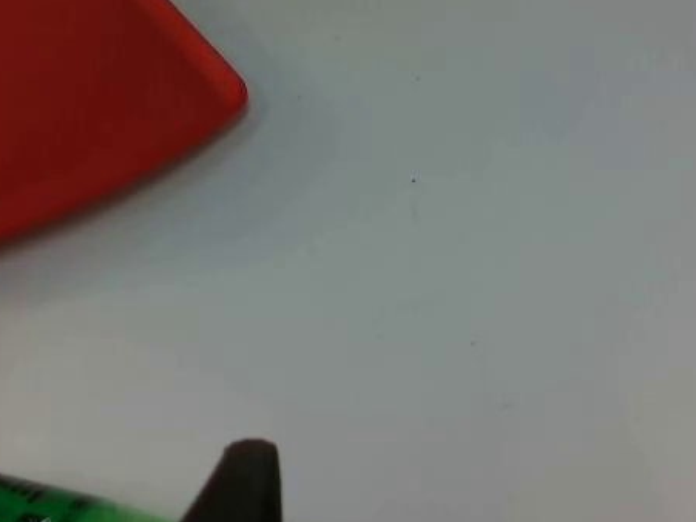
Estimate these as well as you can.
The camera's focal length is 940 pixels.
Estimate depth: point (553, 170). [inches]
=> It's roughly 20.9 in from the lens.
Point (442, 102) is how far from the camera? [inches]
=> That's 22.4 in.
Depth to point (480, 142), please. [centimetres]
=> That's 54.6 cm.
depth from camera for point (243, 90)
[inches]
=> Roughly 22.1 in.
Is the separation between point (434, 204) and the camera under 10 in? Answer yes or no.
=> no
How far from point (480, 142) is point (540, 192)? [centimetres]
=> Around 5.0 cm, point to point.
